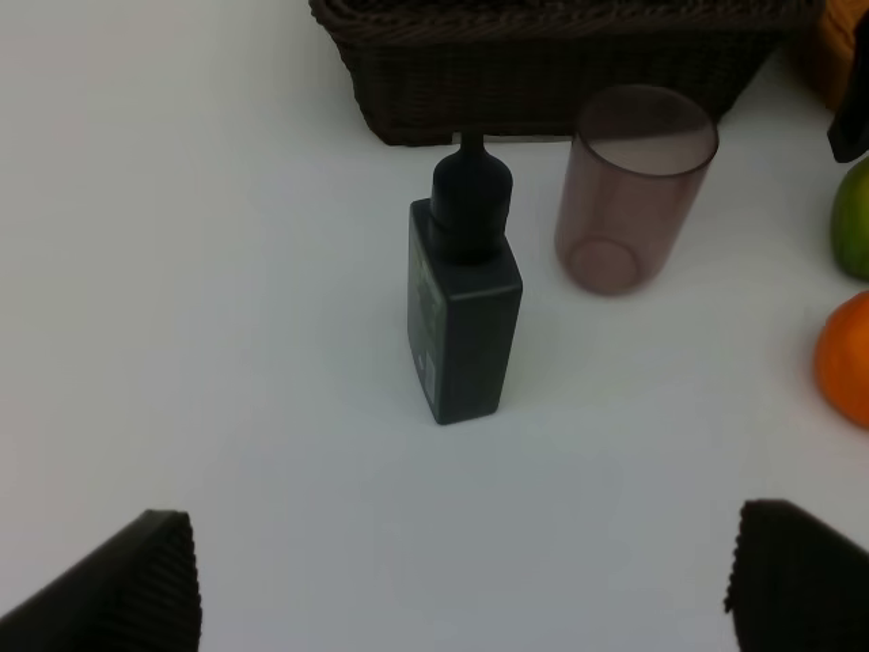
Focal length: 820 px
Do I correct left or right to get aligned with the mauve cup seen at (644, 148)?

right

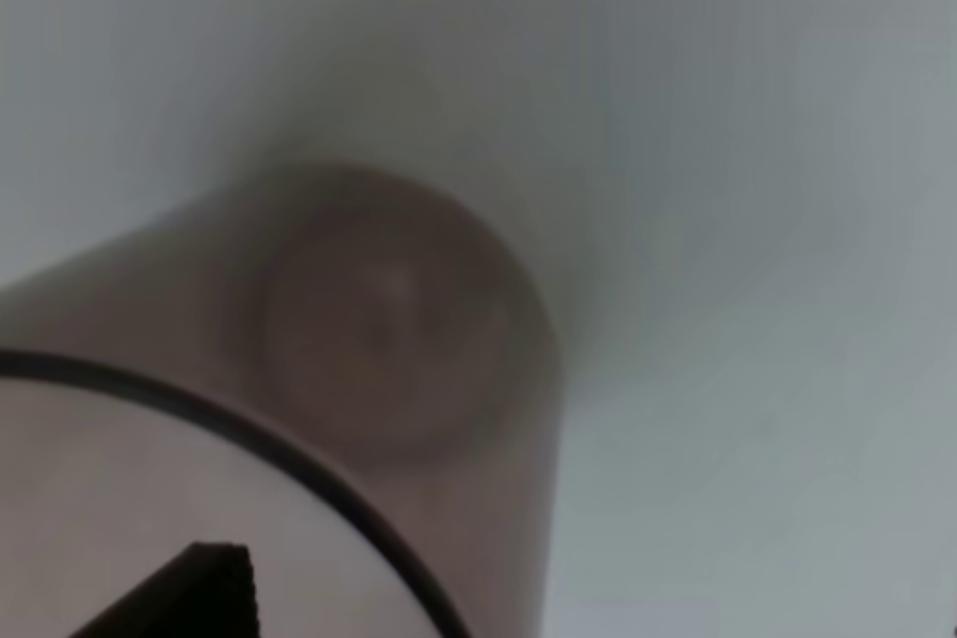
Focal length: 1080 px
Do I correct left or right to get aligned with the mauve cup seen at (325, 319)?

left

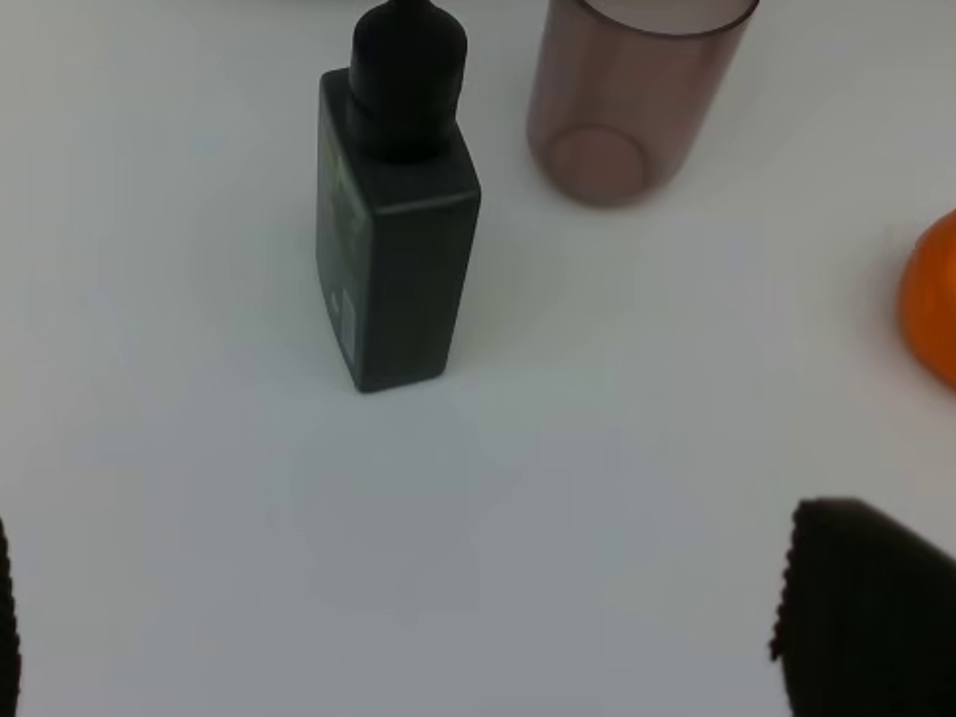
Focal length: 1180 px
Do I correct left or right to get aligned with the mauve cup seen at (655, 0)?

right

